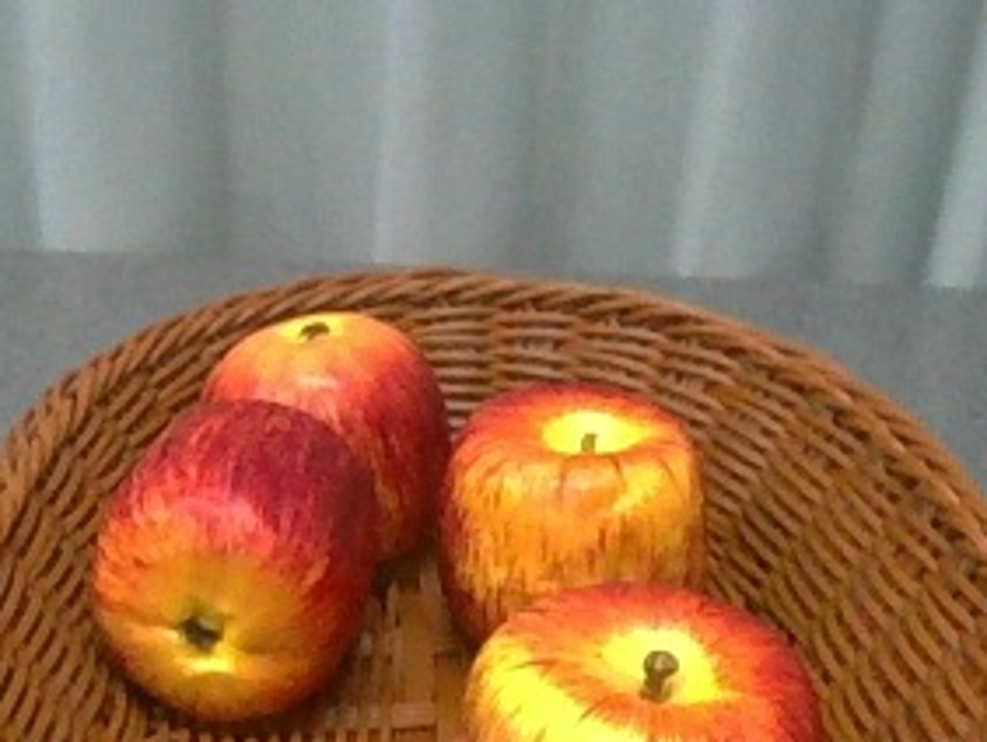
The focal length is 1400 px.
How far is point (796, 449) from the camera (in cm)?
39.0
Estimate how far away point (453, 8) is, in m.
0.61
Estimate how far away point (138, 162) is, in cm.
66.2
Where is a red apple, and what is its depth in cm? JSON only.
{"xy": [575, 491], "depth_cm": 32.3}
